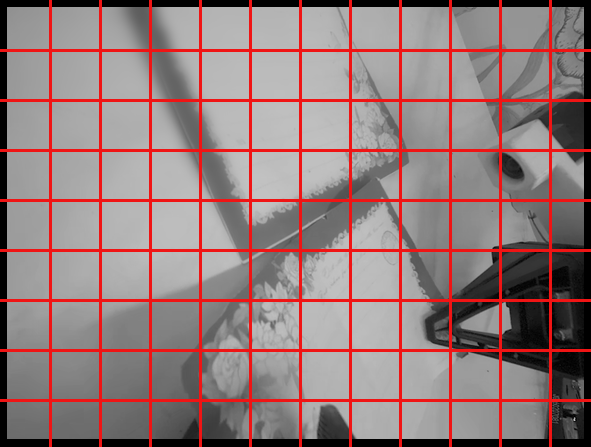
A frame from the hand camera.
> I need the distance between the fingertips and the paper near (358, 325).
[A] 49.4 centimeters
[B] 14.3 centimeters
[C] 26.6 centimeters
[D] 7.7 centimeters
[D]
